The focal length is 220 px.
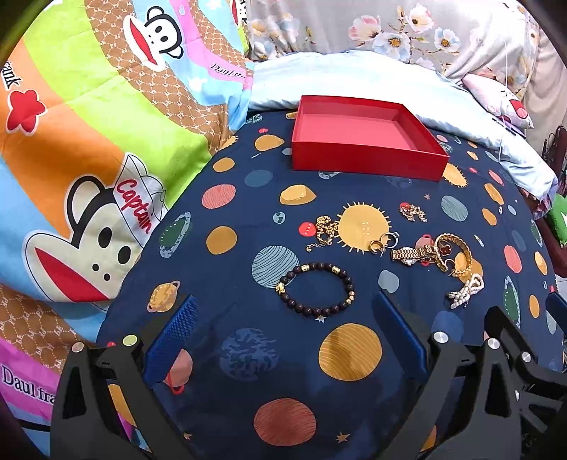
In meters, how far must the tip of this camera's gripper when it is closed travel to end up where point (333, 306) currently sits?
0.07

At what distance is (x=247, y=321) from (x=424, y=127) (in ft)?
1.37

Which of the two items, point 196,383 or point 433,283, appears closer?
point 196,383

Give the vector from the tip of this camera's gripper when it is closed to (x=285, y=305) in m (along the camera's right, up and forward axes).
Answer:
(0.002, -0.034, 0.057)

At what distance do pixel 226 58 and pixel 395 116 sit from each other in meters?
0.53

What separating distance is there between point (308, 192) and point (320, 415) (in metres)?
0.25

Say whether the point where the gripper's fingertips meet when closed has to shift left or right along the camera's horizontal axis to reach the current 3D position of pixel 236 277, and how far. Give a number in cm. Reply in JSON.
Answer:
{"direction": "left", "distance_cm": 4.6}

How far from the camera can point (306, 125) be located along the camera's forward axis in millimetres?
410

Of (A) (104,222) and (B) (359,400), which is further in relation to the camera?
(A) (104,222)

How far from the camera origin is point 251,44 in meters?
0.81

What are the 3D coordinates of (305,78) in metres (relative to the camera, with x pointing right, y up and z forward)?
(0.068, 0.478, 0.562)

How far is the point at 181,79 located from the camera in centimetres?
36.9

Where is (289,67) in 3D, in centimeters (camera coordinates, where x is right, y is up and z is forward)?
(2.4, 66.7, 71.5)

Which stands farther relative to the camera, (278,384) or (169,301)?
(169,301)

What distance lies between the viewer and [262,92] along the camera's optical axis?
0.48 m

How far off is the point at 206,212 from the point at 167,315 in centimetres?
20.0

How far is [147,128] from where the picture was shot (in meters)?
0.25

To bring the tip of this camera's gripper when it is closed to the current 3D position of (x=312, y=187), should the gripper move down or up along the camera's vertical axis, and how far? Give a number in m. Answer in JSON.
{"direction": "up", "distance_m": 0.091}

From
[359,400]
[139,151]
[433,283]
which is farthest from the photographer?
[139,151]

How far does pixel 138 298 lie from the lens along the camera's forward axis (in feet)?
0.64

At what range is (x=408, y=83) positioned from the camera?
63.0cm

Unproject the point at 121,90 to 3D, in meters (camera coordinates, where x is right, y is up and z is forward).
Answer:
(-0.264, 0.227, 0.223)

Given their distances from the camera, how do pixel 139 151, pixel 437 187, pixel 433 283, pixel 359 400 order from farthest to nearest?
1. pixel 437 187
2. pixel 139 151
3. pixel 433 283
4. pixel 359 400

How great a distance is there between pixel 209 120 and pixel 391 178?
353 mm

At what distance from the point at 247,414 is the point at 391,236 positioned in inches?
9.04

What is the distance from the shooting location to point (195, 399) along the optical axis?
13.1 cm

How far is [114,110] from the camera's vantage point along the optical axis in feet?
0.67
